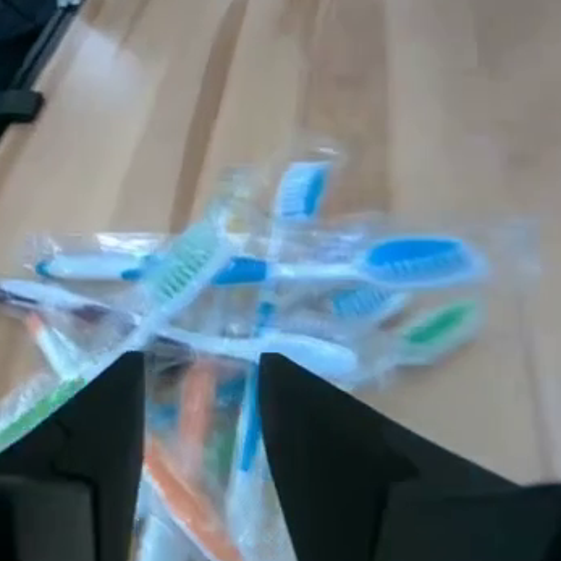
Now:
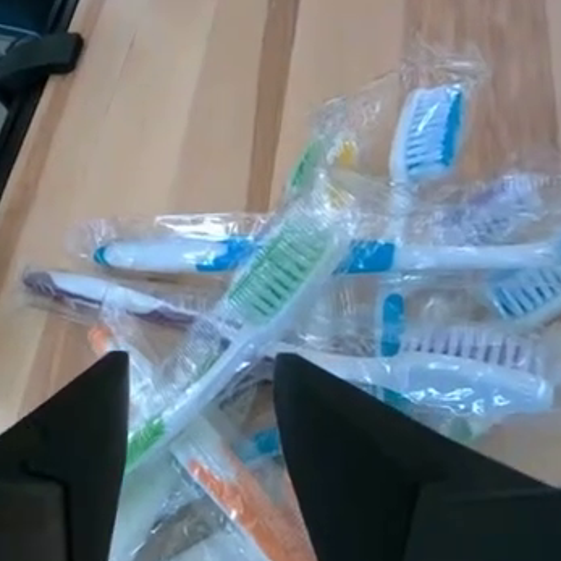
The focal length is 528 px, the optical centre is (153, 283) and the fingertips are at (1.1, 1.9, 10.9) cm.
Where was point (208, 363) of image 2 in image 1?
[117, 342]
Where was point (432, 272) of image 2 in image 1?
[292, 285]
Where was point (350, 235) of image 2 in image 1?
[238, 252]
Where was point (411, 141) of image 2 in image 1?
[286, 197]
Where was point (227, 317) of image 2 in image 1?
[136, 309]
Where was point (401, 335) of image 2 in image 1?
[265, 327]
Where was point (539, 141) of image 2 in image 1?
[376, 207]
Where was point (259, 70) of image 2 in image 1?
[187, 137]
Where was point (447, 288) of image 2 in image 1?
[303, 299]
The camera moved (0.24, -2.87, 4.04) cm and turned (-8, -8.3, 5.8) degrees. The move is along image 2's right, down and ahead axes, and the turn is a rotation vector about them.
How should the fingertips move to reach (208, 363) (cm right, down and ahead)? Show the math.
In image 1: (117, 342)
Lens distortion: small
Without the rotation = (117, 342) rotated by (8, 8.3, -5.8) degrees = (196, 267)
Shift in y = 267 - 363 = -96 px
Pixels from centre = 267 - 283 = -16 px
Depth = (focal length × move down - pixels from centre × move ahead) / shift = (528 × (-2.87) - (-16) × 4.04) / (-96) = (-1515.36 - (-64.64)) / (-96) = -1450.72 / (-96) = 15.1 cm
Right of the camera = (x - centre x) × depth / focal length = (208 - 153) × 15.1 / 528 = 1.6 cm
Down from the camera = (y - centre y) × depth / focal length = (363 - 283) × 15.1 / 528 = 2.3 cm
From the fingertips = (right, down, depth) - fingertips = (1.6, 2.3, 15.1) - (1.1, 1.9, 10.9) = (0.5, 0.4, 4.2) cm
Between the fingers? no
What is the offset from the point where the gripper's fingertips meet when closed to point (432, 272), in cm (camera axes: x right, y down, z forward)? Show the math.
In image 1: (292, 285)
Lens distortion: small
Without the rotation = (292, 285) rotated by (8, 8.3, -5.8) degrees = (375, 190)
Shift in y = 190 - 272 = -82 px
Pixels from centre = 190 - 283 = -93 px
Depth = (focal length × move down - pixels from centre × move ahead) / shift = (528 × (-2.87) - (-93) × 4.04) / (-82) = (-1515.36 - (-375.72)) / (-82) = -1139.64 / (-82) = 13.9 cm
Right of the camera = (x - centre x) × depth / focal length = (432 - 153) × 13.9 / 528 = 7.3 cm
Down from the camera = (y - centre y) × depth / focal length = (272 - 283) × 13.9 / 528 = -0.3 cm
From the fingertips = (right, down, depth) - fingertips = (7.3, -0.3, 13.9) - (1.1, 1.9, 10.9) = (6.2, -2.2, 3.0) cm
Between the fingers? no
